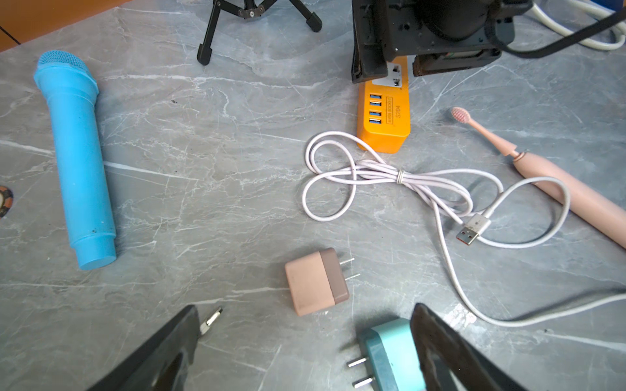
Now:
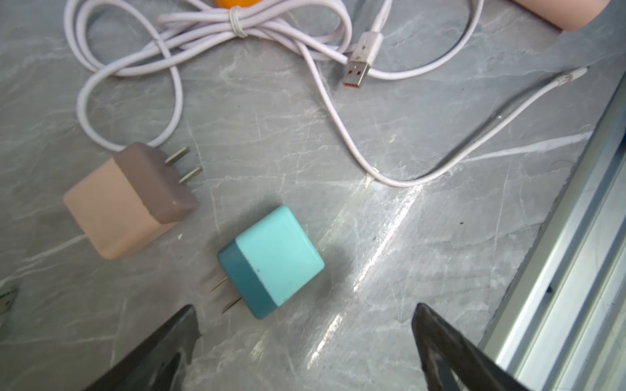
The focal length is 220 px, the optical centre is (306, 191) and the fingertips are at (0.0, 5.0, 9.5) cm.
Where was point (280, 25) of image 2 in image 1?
[425, 188]
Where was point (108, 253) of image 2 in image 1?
[301, 311]
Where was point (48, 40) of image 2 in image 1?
[285, 169]
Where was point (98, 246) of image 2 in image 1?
[297, 305]
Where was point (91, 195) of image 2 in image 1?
[303, 271]
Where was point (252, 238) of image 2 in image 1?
[390, 337]
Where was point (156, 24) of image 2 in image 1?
[354, 160]
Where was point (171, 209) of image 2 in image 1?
[343, 297]
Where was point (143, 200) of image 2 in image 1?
[331, 286]
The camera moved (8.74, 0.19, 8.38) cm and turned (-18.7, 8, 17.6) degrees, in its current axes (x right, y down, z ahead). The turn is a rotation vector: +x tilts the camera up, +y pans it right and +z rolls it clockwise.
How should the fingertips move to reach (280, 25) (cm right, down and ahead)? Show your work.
In image 1: (425, 188)
Lens distortion: small
With the camera's turn undone = (425, 188) rotated by (18.7, -8, -17.6) degrees = (379, 84)
Parallax in x = 379 − 280 = 99 px
Pixels from centre = 379 − 306 = 73 px
Depth = (focal length × move right − pixels from centre × move ahead) / parallax = (220 × 8.74 − 73 × 8.38) / 99 = (1922.8 − 611.74) / 99 = 1311.06 / 99 = 13.2 cm
Right of the camera ≈ -1.6 cm
Down from the camera ≈ -9.3 cm
Offset = (right, down, depth) − fingertips = (-1.6, -9.3, 13.2) − (0.0, 5.0, 9.5) = (-1.6, -14.3, 3.7) cm
If I closed now, would that point be between the fingertips? no
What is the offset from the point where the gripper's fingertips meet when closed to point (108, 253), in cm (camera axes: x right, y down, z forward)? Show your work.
In image 1: (301, 311)
Lens distortion: small
With the camera's turn undone = (301, 311) rotated by (18.7, -8, -17.6) degrees = (295, 231)
Parallax in x = 295 − 108 = 187 px
Pixels from centre = 295 − 306 = -11 px
Depth = (focal length × move right − pixels from centre × move ahead) / parallax = (220 × 8.74 − (-11) × 8.38) / 187 = (1922.8 − (-92.18)) / 187 = 2014.98 / 187 = 10.8 cm
Right of the camera ≈ -9.7 cm
Down from the camera ≈ 2.8 cm
Offset = (right, down, depth) − fingertips = (-9.7, 2.8, 10.8) − (0.0, 5.0, 9.5) = (-9.7, -2.2, 1.3) cm
If I closed now, would that point be between the fingertips? no
